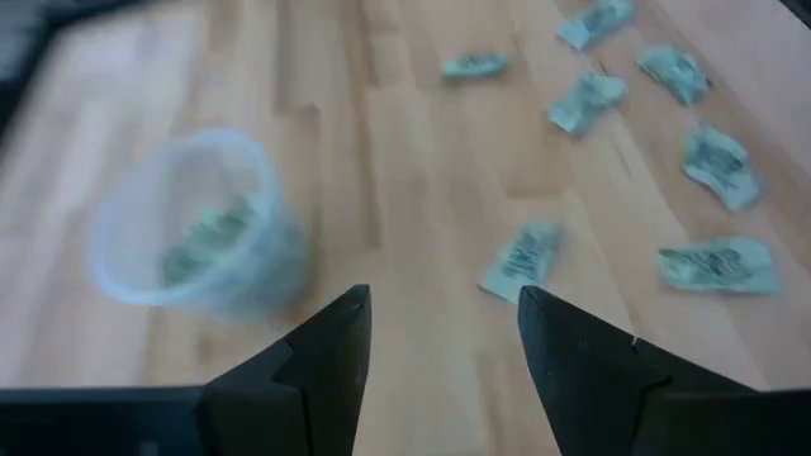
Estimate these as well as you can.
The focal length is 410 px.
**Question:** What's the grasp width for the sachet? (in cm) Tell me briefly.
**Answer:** The sachet is roughly 3.0 cm across.

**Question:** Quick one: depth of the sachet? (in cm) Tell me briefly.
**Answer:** Along the camera's viewing axis, the sachet is 24.1 cm out.

